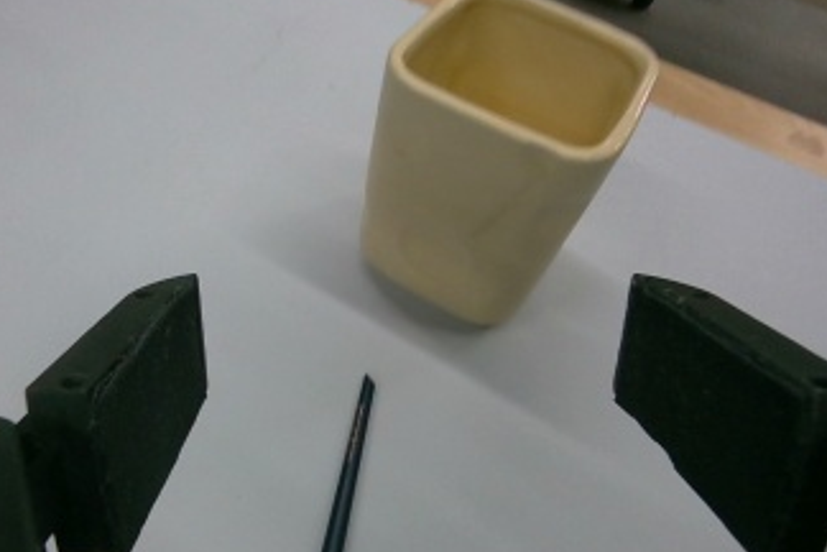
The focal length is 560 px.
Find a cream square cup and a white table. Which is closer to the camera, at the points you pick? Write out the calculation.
Cream square cup: at (504, 157), depth ~ 17.1 cm
White table: at (14, 157), depth ~ 28.5 cm
Comparison: 17.1 < 28.5
Closer: cream square cup
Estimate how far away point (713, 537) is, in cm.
20.8
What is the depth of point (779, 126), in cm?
39.2
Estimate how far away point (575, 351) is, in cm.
25.0
